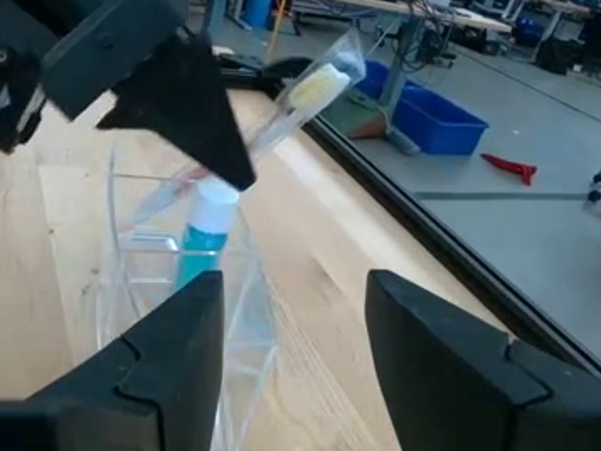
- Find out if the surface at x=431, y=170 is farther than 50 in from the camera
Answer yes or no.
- yes
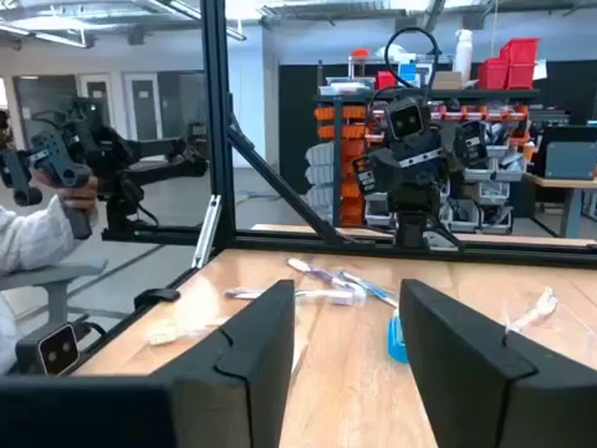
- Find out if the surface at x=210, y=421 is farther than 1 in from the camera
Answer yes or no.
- yes
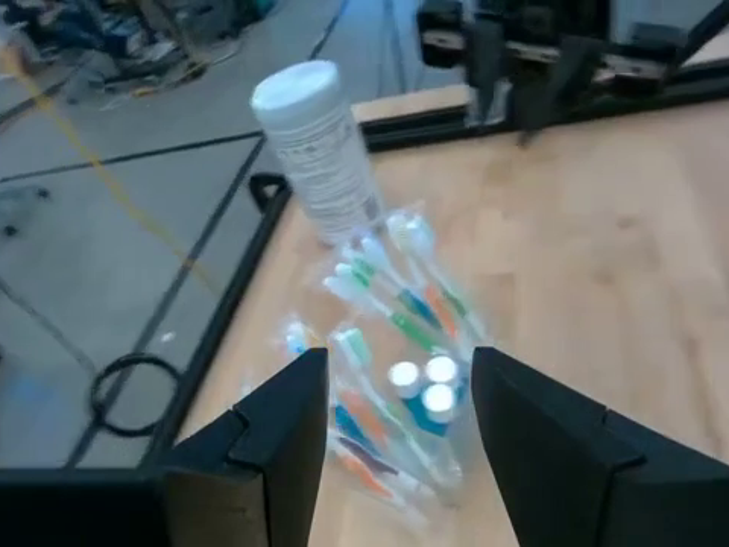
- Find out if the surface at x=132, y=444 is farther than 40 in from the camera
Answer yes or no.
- yes
